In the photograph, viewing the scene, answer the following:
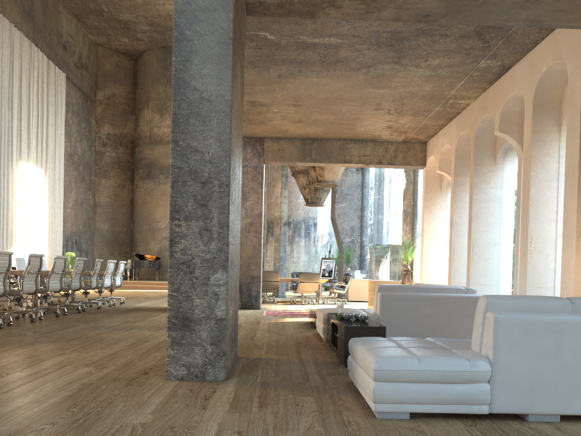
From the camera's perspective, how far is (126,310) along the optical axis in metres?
10.1

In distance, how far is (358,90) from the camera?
8.73m

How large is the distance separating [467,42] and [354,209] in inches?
448

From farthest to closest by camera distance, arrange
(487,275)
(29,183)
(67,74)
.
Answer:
(67,74) → (29,183) → (487,275)

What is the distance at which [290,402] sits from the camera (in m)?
3.13

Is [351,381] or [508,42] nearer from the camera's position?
[351,381]

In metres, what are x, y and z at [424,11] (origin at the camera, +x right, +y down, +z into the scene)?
(1.23, -1.88, 5.01)

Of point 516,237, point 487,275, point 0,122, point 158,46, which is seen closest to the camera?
point 516,237

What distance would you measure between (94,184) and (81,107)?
3.60 metres

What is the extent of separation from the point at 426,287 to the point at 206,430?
4323 mm

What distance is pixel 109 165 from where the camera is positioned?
25.7 meters

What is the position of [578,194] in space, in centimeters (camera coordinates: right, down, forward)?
(318, -25, 573)

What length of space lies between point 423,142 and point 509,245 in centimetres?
2204

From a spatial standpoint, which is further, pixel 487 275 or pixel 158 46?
pixel 158 46

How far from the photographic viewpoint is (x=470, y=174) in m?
9.01

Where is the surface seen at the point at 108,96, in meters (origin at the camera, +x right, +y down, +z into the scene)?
(-8.90, -5.85, 26.05)

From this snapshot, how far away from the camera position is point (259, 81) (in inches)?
334

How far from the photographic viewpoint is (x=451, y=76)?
807 cm

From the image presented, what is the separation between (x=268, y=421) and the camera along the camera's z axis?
271 centimetres

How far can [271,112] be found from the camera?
10.0 meters

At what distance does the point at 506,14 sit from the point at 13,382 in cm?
519

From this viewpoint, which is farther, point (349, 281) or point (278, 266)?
point (278, 266)

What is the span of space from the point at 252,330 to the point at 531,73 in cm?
509
